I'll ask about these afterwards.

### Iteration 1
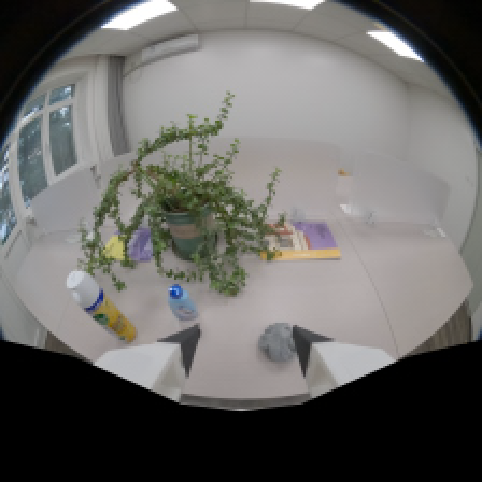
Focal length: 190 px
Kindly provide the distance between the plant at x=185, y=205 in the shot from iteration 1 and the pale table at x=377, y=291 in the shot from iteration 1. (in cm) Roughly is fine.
57

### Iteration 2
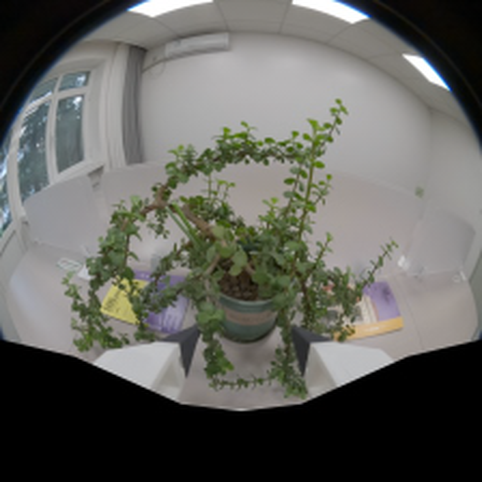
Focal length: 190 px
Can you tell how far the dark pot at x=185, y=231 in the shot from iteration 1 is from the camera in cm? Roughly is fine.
48
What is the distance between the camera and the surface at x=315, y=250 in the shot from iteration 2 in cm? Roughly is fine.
43
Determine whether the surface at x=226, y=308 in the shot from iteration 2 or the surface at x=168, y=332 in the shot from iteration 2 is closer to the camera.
surface at x=226, y=308 in the shot from iteration 2
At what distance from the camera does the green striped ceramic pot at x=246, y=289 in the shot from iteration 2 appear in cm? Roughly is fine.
33
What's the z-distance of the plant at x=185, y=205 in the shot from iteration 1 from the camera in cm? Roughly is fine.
42
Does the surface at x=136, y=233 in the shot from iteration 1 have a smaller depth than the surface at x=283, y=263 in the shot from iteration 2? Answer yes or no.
no
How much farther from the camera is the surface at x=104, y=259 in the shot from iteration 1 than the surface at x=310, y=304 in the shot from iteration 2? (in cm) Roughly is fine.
12
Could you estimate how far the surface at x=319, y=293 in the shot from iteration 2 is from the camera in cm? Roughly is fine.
33
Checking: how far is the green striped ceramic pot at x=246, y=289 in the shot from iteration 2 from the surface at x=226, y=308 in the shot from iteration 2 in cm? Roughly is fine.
5
